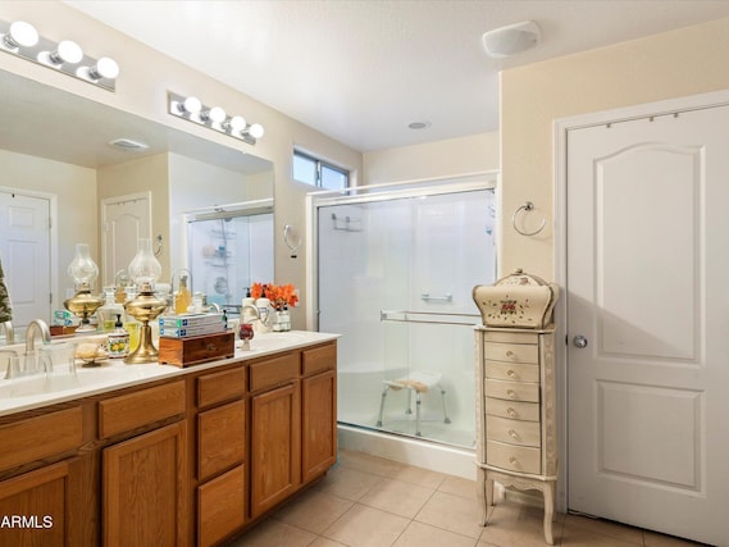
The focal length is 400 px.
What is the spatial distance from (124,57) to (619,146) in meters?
2.46

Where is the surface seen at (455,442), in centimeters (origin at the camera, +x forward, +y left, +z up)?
(267, -60, -112)

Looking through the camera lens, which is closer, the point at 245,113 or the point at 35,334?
the point at 35,334

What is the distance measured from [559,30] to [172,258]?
88.6 inches

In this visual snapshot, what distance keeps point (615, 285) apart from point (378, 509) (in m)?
1.70

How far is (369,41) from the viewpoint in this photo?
6.61 ft

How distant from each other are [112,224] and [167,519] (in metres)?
1.31

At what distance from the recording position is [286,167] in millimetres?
2948

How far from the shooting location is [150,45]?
205 cm

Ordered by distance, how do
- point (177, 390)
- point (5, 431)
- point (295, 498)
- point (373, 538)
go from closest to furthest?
point (5, 431)
point (177, 390)
point (373, 538)
point (295, 498)

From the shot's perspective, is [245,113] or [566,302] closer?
[566,302]

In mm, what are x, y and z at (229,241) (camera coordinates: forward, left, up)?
(2559, 846, 202)

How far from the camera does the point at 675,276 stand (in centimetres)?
190

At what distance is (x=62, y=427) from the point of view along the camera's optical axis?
125 centimetres

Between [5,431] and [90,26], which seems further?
[90,26]

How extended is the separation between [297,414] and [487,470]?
1002mm

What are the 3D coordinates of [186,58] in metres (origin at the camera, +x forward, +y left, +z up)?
(2.18, 0.95, 1.15)

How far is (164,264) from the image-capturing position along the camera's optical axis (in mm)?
2164

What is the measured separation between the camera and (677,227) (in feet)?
6.23

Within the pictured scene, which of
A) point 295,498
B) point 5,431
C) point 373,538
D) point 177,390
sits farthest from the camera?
point 295,498

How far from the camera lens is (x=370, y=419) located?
122 inches

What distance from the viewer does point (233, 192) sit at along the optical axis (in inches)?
102

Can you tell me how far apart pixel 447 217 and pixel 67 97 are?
236 centimetres
